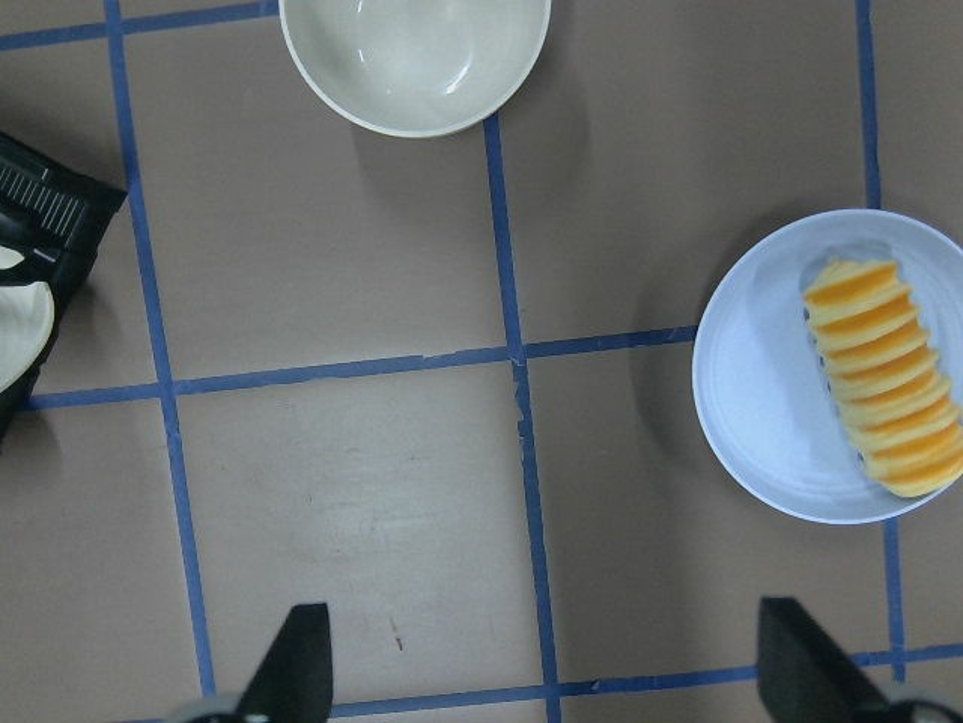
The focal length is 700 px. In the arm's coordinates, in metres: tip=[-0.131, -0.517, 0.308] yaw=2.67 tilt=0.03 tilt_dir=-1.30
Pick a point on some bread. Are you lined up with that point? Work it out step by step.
Bread: at (885, 378)
Going straight down, the gripper lands at: (514, 411)
Gap right in the picture ≈ 0.226 m
Gap up in the picture ≈ 0.024 m
Picture right, in the arm's axes = (cos(yaw), sin(yaw)) = (cos(2.67), sin(2.67)) = (-0.891, 0.454)
Picture up, in the arm's axes = (-sin(yaw), cos(yaw)) = (-0.454, -0.891)
Move = gap right · picture right + gap up · picture up = 0.226 · (-0.891, 0.454) + 0.024 · (-0.454, -0.891) = (-0.212, 0.081) m
Target = tip + move = (-0.131, -0.517) + (-0.212, 0.081) = (-0.343, -0.436) m
Distance to move = √((-0.212)² + 0.081²) = 0.227 m
Lined up (within 0.02 m)? 0.227 ≥ 0.02, so no
